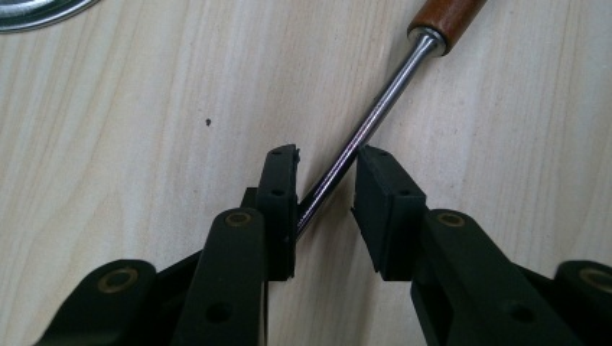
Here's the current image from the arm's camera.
pixel (x=244, y=82) z-depth	12.8cm
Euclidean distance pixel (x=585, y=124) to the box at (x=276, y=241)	no box visible
depth to pixel (x=416, y=208)	7.6cm
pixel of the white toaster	not in the image
the steel shaft observed depth	10.3cm
wooden handle (x, y)	(x=446, y=18)
